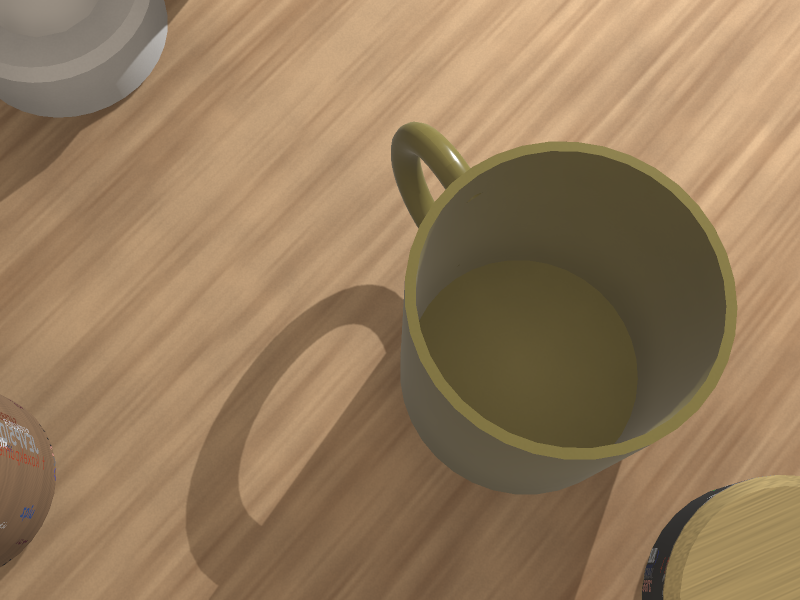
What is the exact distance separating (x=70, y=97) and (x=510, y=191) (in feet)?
0.589

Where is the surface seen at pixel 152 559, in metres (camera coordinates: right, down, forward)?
(-0.086, 0.090, 0.328)

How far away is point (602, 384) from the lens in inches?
13.54

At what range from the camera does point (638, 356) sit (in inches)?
13.54

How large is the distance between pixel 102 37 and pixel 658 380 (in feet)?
0.769

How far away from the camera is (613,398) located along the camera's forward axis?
34.3 cm

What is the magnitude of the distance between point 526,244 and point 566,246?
1.4cm

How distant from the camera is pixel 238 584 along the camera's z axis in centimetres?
32.6

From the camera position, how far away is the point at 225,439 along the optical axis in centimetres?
34.1

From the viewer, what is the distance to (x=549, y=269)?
14.04 inches

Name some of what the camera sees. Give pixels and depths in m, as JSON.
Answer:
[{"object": "mug", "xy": [554, 309], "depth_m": 0.352}]

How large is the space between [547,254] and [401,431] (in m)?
0.084

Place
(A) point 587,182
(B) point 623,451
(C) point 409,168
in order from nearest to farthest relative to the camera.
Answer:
(B) point 623,451
(A) point 587,182
(C) point 409,168

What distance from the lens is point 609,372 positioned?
345mm

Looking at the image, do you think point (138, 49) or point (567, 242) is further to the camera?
point (138, 49)

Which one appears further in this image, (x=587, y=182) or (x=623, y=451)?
(x=587, y=182)

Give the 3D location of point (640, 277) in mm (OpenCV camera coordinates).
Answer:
(81, -8, 316)

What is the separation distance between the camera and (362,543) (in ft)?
1.085
